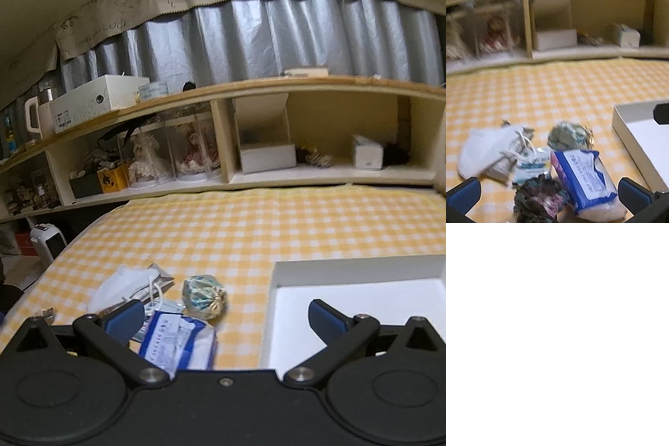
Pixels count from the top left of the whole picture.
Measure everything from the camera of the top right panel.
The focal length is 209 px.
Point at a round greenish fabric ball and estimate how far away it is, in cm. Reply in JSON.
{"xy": [569, 135], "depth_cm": 37.4}
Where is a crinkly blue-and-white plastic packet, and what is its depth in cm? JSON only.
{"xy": [586, 178], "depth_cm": 28.0}
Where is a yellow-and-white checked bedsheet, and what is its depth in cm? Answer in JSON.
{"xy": [550, 94], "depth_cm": 56.6}
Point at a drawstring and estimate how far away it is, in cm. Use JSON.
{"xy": [483, 150], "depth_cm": 37.9}
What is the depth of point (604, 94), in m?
0.57
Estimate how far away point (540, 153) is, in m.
0.40
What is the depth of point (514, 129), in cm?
41.9
